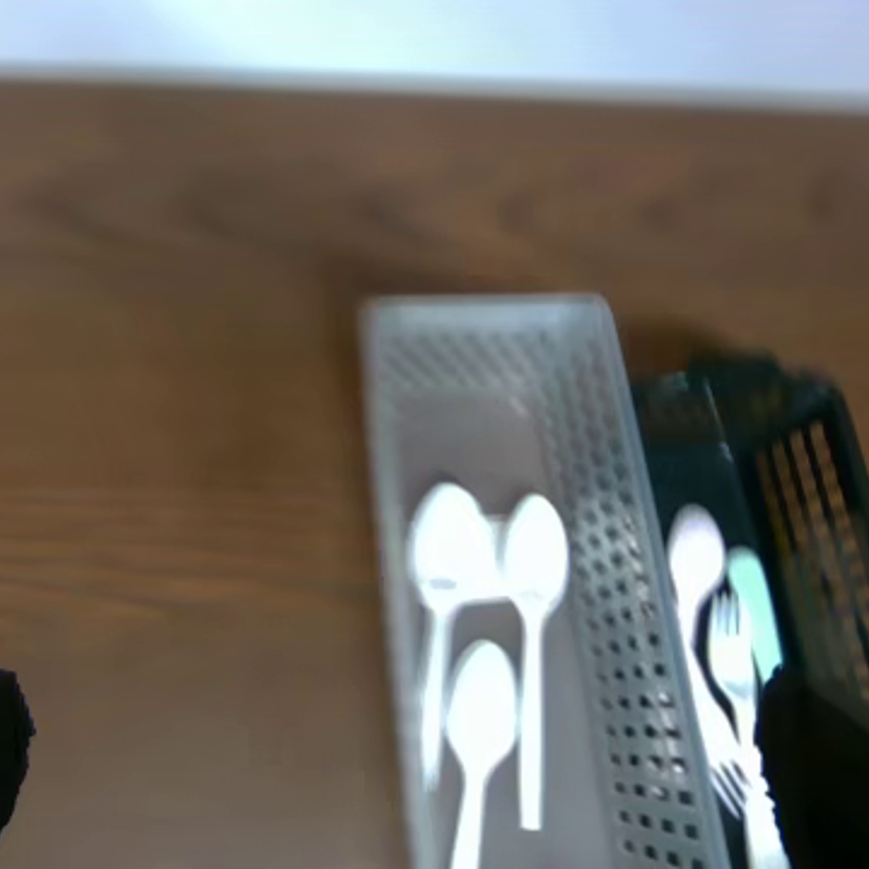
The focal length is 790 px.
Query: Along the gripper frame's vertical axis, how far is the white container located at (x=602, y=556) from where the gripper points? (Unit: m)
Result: The TCP, moving up or down in the gripper's frame to center on the white container located at (x=602, y=556), needs to go 0.161 metres down.
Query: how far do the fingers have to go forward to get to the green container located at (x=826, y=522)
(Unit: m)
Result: 0.284 metres from the fingertips.
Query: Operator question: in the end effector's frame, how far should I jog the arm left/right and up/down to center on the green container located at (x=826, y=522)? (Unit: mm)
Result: You'd move 236 millimetres to the right and 153 millimetres down.
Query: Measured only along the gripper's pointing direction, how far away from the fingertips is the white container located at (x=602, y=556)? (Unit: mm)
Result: Approx. 264 millimetres.
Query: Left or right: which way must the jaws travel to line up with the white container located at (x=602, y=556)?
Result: Right, no doubt.
